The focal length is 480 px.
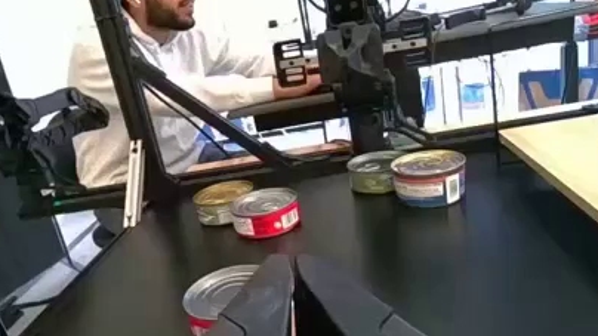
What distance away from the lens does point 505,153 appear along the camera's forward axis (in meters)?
0.692

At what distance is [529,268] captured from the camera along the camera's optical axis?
0.426 m

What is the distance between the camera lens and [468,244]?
0.481 m

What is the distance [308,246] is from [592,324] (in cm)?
26.7

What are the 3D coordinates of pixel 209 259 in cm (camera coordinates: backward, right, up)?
(-54.3, -10.3, -10.5)

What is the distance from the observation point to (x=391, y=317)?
0.075 metres

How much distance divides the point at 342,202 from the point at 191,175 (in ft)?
0.932

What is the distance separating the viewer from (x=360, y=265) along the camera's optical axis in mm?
475

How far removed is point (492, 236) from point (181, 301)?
0.312 metres

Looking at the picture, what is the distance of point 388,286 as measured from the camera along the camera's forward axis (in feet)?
1.422

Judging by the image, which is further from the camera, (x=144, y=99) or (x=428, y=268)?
(x=144, y=99)

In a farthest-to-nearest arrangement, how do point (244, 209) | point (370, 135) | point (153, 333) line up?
point (370, 135)
point (244, 209)
point (153, 333)

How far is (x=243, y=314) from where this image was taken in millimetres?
74

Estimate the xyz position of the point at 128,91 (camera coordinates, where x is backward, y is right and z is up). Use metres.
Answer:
(-0.754, -0.273, 0.122)

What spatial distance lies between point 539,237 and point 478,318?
142mm

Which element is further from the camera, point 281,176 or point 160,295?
point 281,176

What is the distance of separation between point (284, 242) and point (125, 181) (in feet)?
1.321

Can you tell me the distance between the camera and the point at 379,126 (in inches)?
28.78

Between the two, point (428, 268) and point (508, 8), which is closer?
point (428, 268)

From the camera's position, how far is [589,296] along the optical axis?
1.239 ft

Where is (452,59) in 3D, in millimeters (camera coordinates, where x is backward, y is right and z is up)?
(-981, 293, 208)

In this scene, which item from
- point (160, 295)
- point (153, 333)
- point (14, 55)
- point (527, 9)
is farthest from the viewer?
point (14, 55)

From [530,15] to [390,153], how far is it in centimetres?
52.5
